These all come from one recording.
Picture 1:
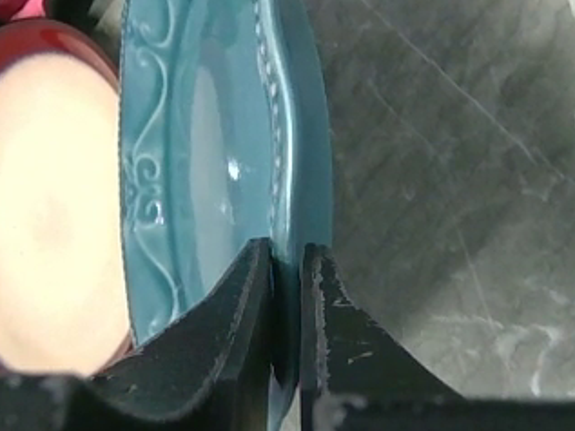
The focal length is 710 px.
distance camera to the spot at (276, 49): 14.6 centimetres
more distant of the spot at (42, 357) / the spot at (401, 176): The spot at (42, 357)
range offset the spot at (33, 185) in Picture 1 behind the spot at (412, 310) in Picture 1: 11.8 centimetres
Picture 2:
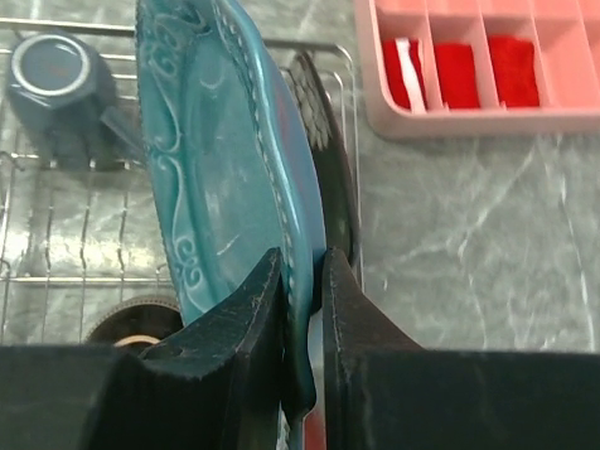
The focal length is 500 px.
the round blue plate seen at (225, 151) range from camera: 20.6 centimetres
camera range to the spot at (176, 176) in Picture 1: 23.3 centimetres
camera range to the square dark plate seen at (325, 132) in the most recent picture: 34.3 centimetres
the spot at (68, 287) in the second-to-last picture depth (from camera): 36.6 centimetres
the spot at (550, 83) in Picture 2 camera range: 55.2 centimetres
